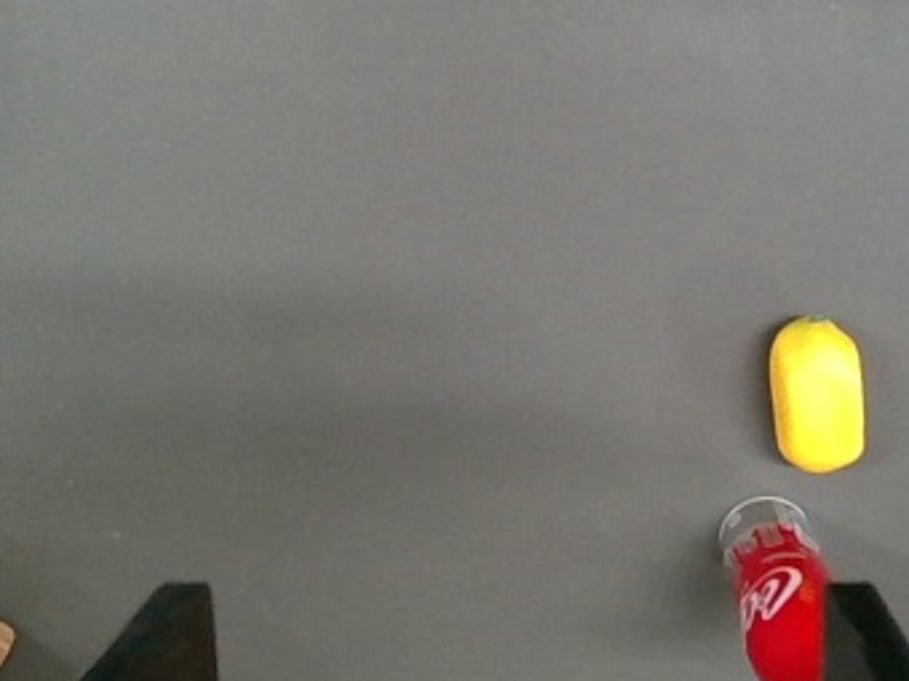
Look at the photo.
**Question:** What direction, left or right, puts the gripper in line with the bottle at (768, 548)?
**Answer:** Right, no doubt.

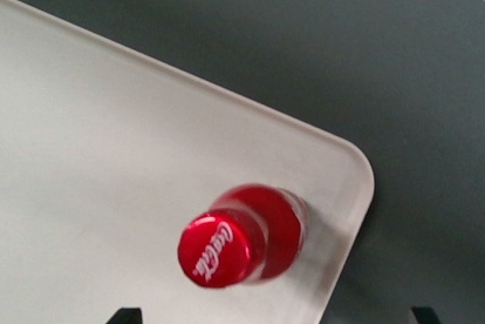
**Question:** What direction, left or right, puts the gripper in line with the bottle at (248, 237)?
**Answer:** Left, no doubt.

